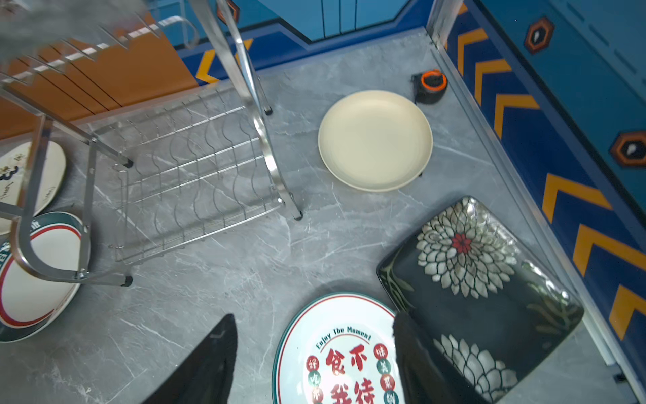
Let me know the depth of the spot at [422, 228].
1) 34.1 centimeters
2) 18.8 centimeters
1
Which of the plain cream plate seen at [375, 140] and the black floral plate seen at [478, 279] is at the front, depth-wise?
1) the plain cream plate
2) the black floral plate
2
Measure the straight-line distance from the black floral plate seen at [478, 279] to the plain cream plate seen at [375, 140].
1) 26.1 centimeters
2) 45.2 centimeters
3) 78.3 centimeters
4) 15.1 centimeters
1
